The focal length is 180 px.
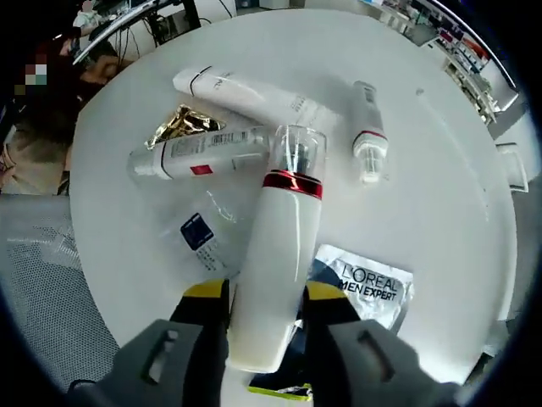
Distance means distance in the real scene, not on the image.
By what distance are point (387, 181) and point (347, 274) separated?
93mm

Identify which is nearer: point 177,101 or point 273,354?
point 273,354

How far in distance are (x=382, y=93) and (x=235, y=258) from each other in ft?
0.876

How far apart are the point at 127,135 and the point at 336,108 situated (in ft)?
0.810

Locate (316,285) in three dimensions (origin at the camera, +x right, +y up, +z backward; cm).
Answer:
(2.8, -4.9, -9.6)

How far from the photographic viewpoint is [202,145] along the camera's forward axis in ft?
0.386

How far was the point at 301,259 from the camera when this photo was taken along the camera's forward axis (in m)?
0.090

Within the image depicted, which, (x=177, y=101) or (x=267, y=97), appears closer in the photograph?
(x=267, y=97)

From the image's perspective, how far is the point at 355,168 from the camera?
143 millimetres

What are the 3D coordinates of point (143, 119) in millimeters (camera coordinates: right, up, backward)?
(-154, 104, -162)

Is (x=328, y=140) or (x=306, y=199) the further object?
(x=328, y=140)

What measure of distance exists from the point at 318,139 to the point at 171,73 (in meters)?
0.247

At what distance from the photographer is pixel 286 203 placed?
9.7cm

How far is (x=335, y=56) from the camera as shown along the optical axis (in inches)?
7.63

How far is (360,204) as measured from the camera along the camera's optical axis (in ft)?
0.444

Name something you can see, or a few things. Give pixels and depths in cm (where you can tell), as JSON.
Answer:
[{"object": "white bottle", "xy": [275, 263], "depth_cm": 8.9}, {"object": "counter", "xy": [440, 196]}]

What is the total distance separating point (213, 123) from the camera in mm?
153

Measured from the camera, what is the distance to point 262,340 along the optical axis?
78 millimetres
